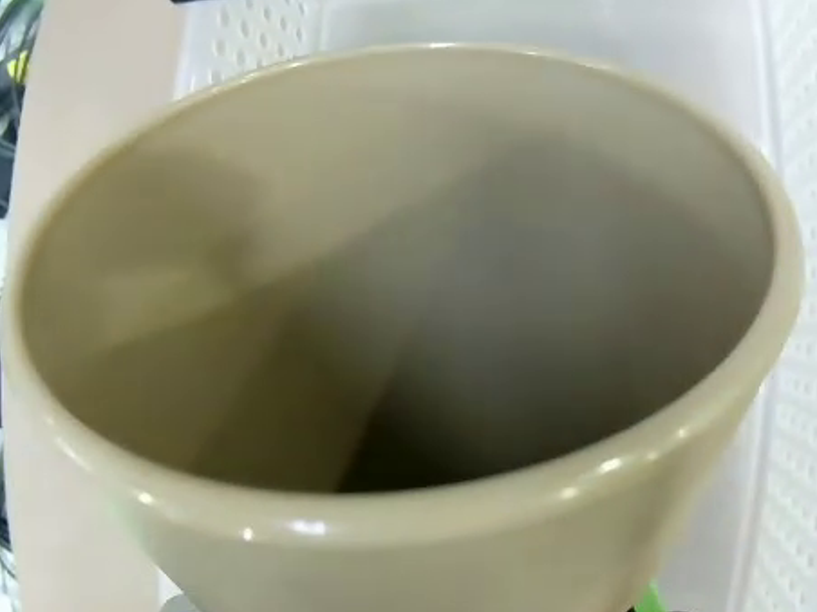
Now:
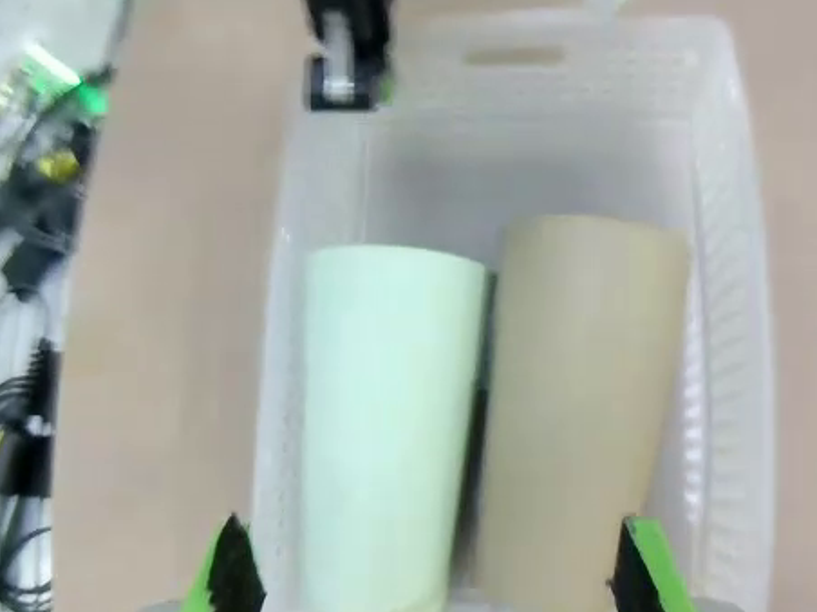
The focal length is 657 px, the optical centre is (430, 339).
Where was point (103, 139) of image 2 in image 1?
[38, 41]
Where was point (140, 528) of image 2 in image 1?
[89, 499]
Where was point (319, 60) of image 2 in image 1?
out of view
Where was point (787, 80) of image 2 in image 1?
out of view
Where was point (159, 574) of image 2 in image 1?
[113, 553]
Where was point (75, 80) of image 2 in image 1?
out of view
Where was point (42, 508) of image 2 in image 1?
hidden
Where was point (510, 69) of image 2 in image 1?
out of view
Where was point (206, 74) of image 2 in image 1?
out of view
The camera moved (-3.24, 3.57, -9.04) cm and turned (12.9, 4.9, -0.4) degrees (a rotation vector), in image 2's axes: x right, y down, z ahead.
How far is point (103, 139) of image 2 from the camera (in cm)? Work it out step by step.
In image 1: (38, 41)
Lens distortion: too large to triangulate
Depth ≈ 44.2 cm
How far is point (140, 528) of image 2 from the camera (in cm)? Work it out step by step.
In image 1: (89, 499)
Lens distortion: too large to triangulate
Depth ≈ 35.7 cm
